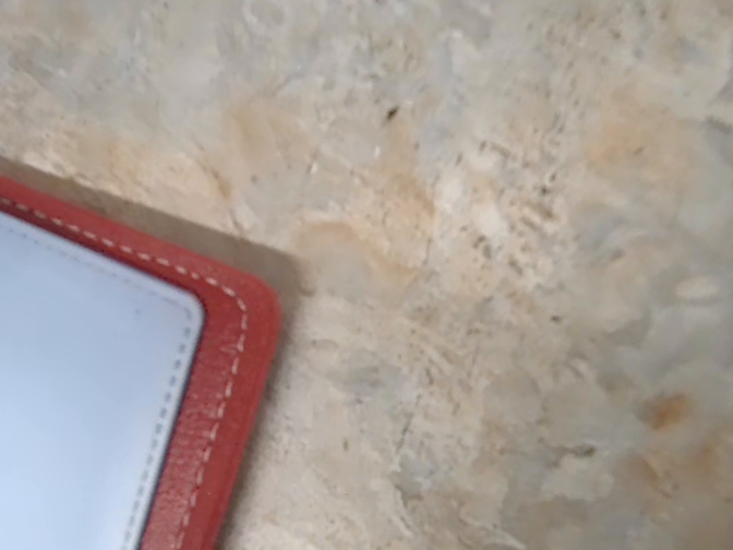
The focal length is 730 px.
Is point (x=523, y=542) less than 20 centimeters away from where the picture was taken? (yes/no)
Yes.
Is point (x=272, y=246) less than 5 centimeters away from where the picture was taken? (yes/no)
No.
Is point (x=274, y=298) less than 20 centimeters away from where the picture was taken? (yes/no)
Yes.
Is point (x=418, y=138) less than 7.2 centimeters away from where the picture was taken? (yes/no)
No.
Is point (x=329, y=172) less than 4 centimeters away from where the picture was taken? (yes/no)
No.
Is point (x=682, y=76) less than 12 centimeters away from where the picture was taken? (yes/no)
Yes.
